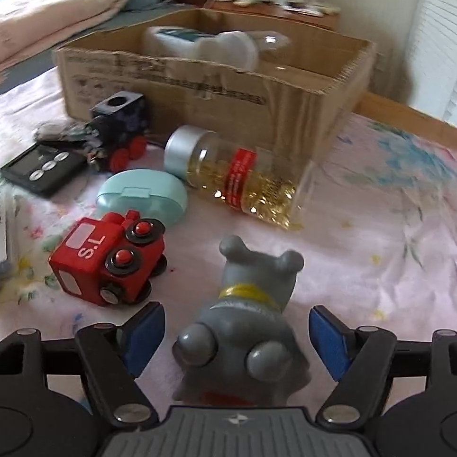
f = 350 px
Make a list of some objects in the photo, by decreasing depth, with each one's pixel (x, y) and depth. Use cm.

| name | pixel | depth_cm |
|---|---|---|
| wooden nightstand | [329, 22] | 102.6 |
| white bottle | [238, 50] | 33.8 |
| glitter bottle | [258, 183] | 21.5 |
| cardboard box | [299, 99] | 20.6 |
| red toy block | [112, 259] | 16.3 |
| gray bear figurine | [241, 347] | 11.7 |

